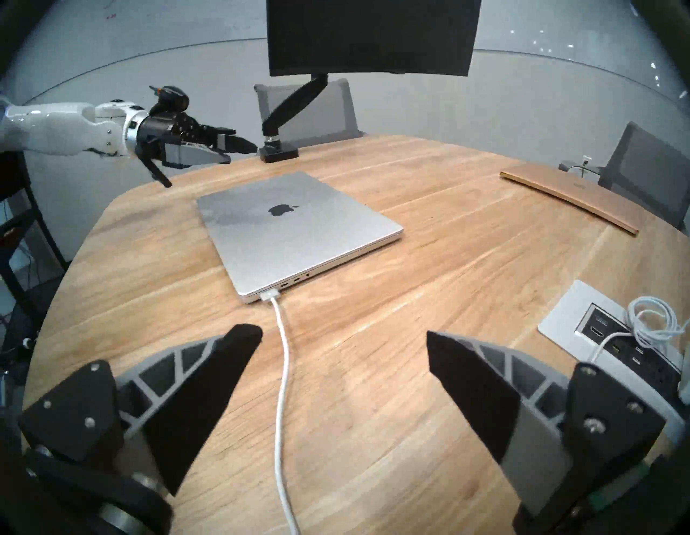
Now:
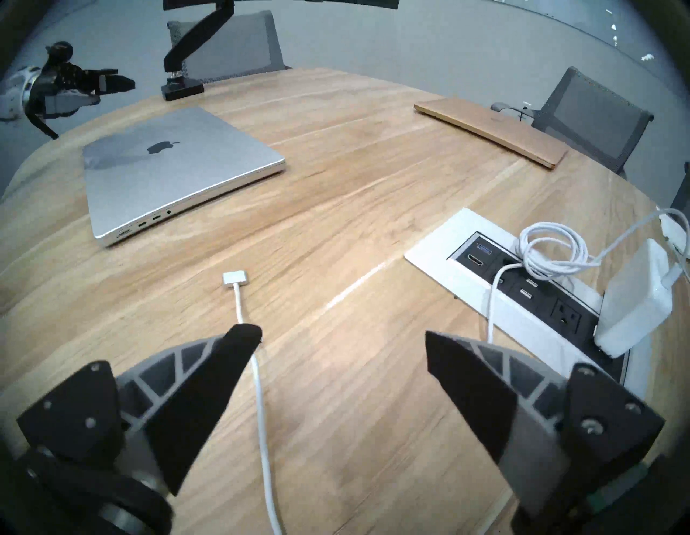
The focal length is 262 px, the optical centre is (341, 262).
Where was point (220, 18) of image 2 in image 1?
[315, 89]
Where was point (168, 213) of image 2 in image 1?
[307, 275]
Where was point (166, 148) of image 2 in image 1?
[287, 212]
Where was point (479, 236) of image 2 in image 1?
[595, 308]
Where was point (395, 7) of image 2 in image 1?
[465, 74]
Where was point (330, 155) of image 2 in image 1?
[438, 224]
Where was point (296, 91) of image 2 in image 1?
[384, 159]
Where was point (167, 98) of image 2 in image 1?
[267, 160]
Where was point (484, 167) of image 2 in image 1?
[580, 235]
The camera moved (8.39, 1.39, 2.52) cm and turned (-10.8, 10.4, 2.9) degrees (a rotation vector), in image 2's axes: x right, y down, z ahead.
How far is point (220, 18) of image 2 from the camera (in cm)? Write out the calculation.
In image 1: (315, 89)
Lens distortion: too large to triangulate
Estimated depth ≈ 48.8 cm
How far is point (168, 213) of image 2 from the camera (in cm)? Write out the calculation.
In image 1: (307, 275)
Lens distortion: too large to triangulate
Estimated depth ≈ 24.7 cm
